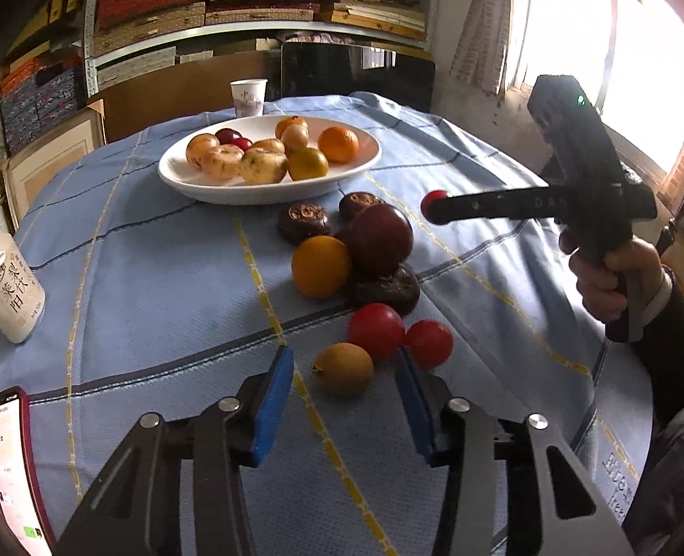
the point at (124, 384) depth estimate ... 4.5 in
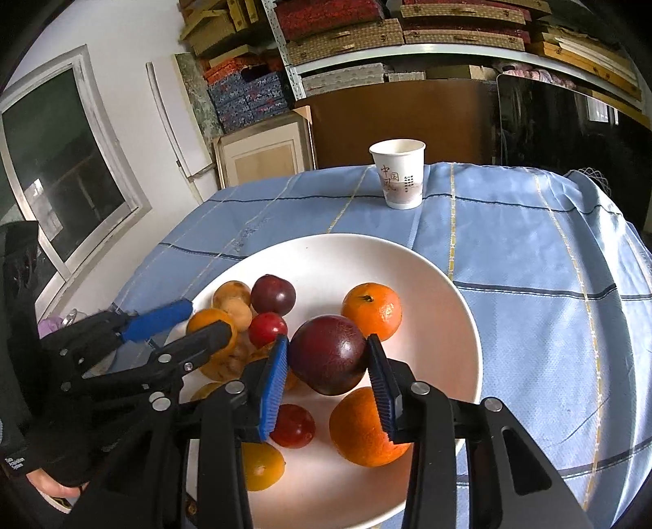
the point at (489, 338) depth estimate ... 6.5 in
